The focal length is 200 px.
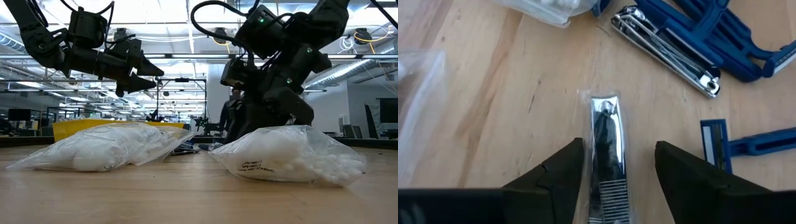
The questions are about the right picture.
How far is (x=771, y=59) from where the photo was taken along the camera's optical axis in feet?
0.335

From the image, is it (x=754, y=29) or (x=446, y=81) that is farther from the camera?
(x=754, y=29)

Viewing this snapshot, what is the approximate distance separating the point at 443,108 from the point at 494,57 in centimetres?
3.3

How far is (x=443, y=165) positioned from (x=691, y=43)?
0.428 ft

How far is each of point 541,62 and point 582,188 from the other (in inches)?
2.54

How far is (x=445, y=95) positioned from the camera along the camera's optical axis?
94 mm

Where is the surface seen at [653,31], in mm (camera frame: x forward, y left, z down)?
(105, -29, -43)

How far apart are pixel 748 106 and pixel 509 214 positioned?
12.3 cm

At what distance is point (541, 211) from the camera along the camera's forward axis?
0.051 metres

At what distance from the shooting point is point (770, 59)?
0.102m

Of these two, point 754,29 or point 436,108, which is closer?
point 436,108

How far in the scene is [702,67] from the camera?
104mm

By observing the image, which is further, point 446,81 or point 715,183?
point 446,81

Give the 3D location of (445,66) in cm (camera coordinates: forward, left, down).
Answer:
(9.6, 7.4, -2.2)

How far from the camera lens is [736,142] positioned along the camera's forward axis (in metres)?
0.099

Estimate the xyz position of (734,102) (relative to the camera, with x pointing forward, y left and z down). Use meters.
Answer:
(0.107, -0.074, -0.006)

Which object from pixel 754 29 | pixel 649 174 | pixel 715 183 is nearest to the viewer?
pixel 715 183

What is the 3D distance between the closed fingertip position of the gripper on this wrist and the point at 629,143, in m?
0.019

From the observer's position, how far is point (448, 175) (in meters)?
0.088

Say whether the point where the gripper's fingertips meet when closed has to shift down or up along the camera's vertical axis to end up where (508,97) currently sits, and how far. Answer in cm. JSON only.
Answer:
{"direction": "up", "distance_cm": 2.6}

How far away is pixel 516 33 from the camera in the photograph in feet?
0.340

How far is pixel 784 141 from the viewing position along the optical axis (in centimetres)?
9.9

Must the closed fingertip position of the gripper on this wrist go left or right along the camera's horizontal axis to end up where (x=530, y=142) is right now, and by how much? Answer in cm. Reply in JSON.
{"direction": "left", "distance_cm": 4.0}

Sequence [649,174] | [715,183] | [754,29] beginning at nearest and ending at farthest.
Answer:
[715,183] → [649,174] → [754,29]

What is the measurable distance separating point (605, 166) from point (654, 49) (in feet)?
0.214

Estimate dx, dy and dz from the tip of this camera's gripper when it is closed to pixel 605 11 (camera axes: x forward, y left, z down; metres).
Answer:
(0.002, 0.007, -0.075)

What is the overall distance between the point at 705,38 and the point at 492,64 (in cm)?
11.0
